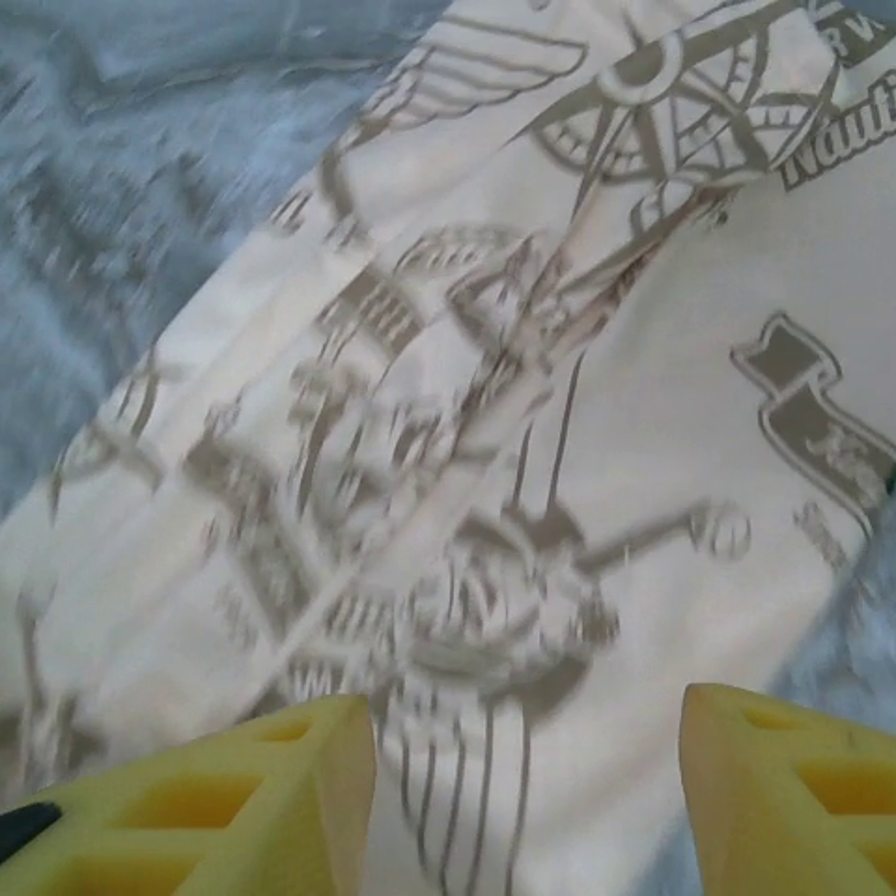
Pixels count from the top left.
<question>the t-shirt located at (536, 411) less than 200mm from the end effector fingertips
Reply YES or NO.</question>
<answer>YES</answer>
